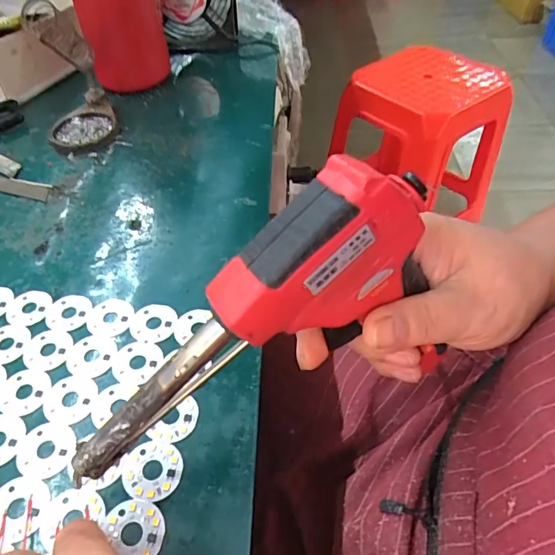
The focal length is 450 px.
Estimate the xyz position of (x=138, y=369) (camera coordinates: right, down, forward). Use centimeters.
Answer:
(-8.4, 5.6, 26.1)

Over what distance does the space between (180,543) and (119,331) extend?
0.447 feet

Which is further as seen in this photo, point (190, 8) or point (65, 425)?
point (190, 8)

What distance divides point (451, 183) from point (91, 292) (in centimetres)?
127.9

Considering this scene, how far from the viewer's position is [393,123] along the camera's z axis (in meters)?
1.15

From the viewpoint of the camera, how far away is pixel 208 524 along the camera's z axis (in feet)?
0.66

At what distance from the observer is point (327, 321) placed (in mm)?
200

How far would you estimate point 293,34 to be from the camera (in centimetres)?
58.8

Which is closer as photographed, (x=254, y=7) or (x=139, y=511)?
(x=139, y=511)

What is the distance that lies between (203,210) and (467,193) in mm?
1191

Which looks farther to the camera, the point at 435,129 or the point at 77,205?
the point at 435,129

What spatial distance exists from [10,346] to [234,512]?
18.1cm

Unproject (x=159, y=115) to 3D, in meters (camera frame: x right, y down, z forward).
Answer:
(-0.126, -0.170, 0.477)

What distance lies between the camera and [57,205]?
14.87 inches

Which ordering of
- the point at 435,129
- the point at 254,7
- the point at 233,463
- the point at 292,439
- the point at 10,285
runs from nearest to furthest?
the point at 233,463, the point at 10,285, the point at 292,439, the point at 254,7, the point at 435,129

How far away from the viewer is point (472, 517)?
0.22 m

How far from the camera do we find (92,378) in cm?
25.7

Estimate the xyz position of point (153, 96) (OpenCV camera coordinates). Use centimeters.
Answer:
(-14.1, -20.1, 50.7)

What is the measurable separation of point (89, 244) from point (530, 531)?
1.046 ft

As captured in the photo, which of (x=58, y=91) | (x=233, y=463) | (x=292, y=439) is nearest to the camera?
(x=233, y=463)

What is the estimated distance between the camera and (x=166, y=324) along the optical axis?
0.28 m

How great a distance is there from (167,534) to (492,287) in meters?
0.19

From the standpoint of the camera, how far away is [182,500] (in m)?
0.21
